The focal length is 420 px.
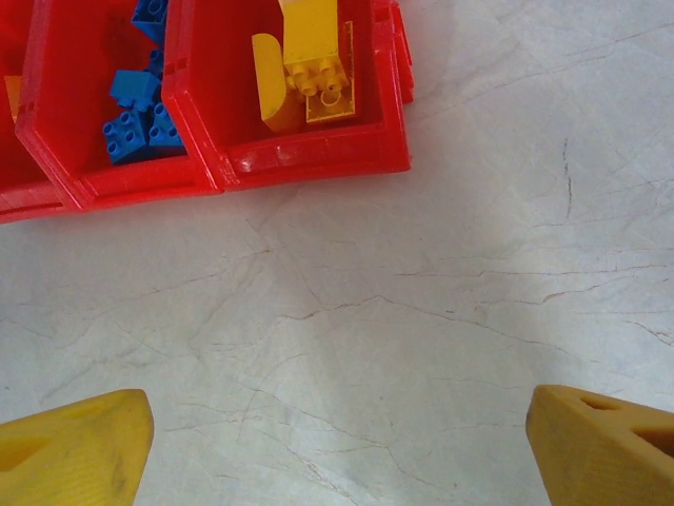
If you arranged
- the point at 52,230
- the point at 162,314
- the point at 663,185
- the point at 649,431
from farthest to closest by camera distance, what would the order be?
the point at 52,230
the point at 162,314
the point at 663,185
the point at 649,431

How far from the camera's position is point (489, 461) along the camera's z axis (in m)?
0.217

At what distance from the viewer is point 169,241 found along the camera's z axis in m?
0.314

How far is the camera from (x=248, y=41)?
282 millimetres

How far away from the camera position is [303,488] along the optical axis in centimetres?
24.8

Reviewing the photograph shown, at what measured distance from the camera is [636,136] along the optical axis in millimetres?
217

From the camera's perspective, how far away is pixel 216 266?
0.295 metres

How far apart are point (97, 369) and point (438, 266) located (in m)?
0.269

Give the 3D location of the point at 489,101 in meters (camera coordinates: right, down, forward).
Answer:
(0.094, -0.092, 0.247)

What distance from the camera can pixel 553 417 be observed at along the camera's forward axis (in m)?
0.083

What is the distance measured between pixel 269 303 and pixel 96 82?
0.214m

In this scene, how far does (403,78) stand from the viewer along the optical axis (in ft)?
0.760

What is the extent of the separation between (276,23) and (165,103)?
11.8 centimetres

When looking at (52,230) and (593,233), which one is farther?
(52,230)

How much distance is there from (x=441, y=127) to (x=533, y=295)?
0.113 m

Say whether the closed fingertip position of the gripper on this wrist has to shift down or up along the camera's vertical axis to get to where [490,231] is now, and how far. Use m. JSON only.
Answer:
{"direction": "up", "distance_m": 0.048}

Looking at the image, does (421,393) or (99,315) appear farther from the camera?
(99,315)

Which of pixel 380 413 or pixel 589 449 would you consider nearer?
pixel 589 449

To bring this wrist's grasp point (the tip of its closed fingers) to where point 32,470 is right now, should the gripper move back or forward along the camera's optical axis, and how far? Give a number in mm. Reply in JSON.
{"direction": "back", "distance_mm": 33}

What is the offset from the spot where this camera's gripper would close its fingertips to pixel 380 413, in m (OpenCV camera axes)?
(0.027, 0.057, 0.147)

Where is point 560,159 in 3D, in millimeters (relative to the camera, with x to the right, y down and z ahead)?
(127, -53, 228)

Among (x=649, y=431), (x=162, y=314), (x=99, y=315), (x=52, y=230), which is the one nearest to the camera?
(x=649, y=431)

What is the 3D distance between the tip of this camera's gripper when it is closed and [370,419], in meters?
0.162

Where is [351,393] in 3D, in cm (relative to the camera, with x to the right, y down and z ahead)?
(1.1, 8.3, 24.8)

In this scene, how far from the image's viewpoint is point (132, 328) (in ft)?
1.028

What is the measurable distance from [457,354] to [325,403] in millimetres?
84

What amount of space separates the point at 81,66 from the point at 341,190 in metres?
0.213
